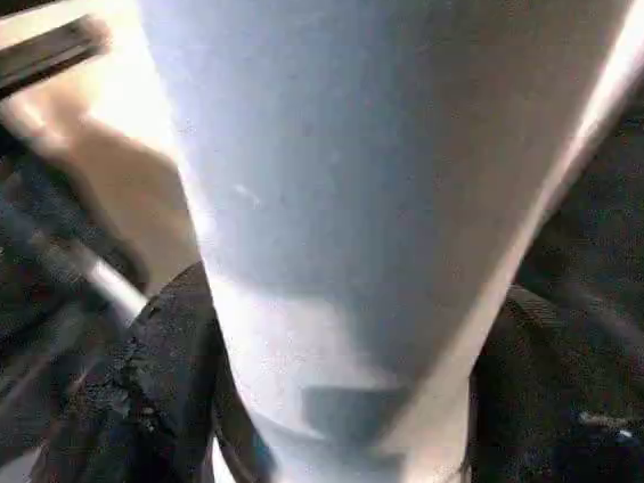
I'm trying to figure out if the tube at x=374, y=178 or the point at x=506, y=351 is closer to the camera. Which? The tube at x=374, y=178.
What distance separates the tube at x=374, y=178 from the point at x=536, y=428? A rough figure will do. Don't use digits. Five centimetres.
From where the camera stands, is the point at x=398, y=1 or the point at x=536, y=428 closer? The point at x=398, y=1.
Work out how far the point at x=432, y=160 is from the camera's viewpoint. A rough figure will do. Don't use digits. Five centimetres.
Could you tell me how far apart the point at x=585, y=399 and the point at x=151, y=443 really are? A rough figure will do. Don't use digits. Seven centimetres.
Tell me if the point at x=151, y=443 is nearer to the camera than 16 centimetres. Yes.
Estimate the camera's range to the point at x=422, y=420. A rough figure will do. Don't use digits. Seven centimetres.
How far does the point at x=585, y=399 lie from the point of view of this shot? A rough figure will do. Don't use digits. Seven centimetres.
